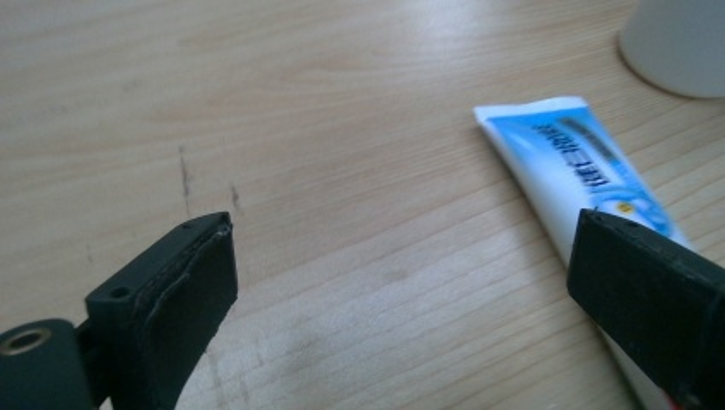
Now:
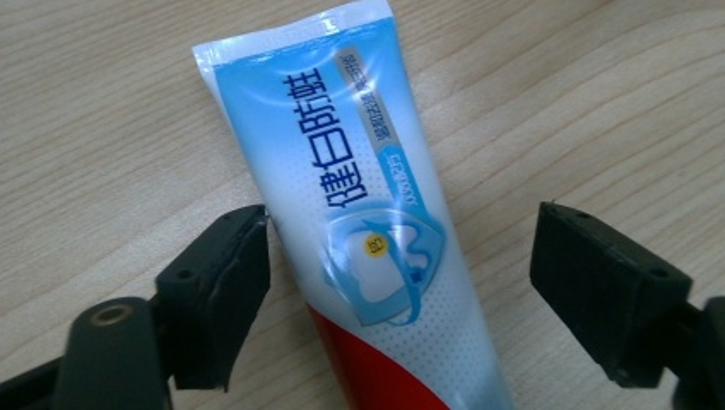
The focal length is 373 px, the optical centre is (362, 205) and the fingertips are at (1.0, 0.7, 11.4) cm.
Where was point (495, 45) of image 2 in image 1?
[654, 129]
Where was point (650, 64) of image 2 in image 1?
out of view
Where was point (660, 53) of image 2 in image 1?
out of view
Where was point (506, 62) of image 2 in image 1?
[664, 139]
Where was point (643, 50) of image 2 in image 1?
out of view
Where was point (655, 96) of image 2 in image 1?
out of view
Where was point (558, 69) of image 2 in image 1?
[701, 145]
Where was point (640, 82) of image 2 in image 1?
out of view
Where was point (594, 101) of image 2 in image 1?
out of view
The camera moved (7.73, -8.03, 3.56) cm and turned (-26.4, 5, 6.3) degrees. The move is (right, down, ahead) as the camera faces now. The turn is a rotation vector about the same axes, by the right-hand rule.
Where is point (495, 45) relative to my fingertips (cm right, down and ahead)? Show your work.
In image 1: (654, 129)
Lens distortion: small
Without the rotation = (654, 129) rotated by (26.4, -5, -6.3) degrees = (648, -111)
Shift in y = -111 - 45 = -156 px
Pixels from centre = -111 - 205 = -316 px
Depth = (focal length · move down - pixels from centre · move ahead) / shift = (373 · (-8.03) - (-316) · 3.56) / (-156) = (-2995.19 - (-1124.96)) / (-156) = -1870.23 / (-156) = 12.0 cm
Right of the camera = (x - centre x) · depth / focal length = (495 - 362) · 12.0 / 373 = 4.3 cm
Down from the camera = (y - centre y) · depth / focal length = (45 - 205) · 12.0 / 373 = -5.1 cm
From the fingertips = (right, down, depth) - fingertips = (4.3, -5.1, 12.0) - (1.0, 0.7, 11.4) = (3.3, -5.8, 0.6) cm
Between the fingers? no
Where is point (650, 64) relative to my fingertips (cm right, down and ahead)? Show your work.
In image 1: out of view, so can't triangulate
Depth ≈ 12.0 cm
Right of the camera = (x - centre x) · depth / focal length = (650 - 362) · 12.0 / 373 = 9.3 cm
Down from the camera = (y - centre y) · depth / focal length = (64 - 205) · 12.0 / 373 = -4.5 cm
From the fingertips = (right, down, depth) - fingertips = (9.3, -4.5, 12.0) - (1.0, 0.7, 11.4) = (8.3, -5.2, 0.6) cm
Between the fingers? no
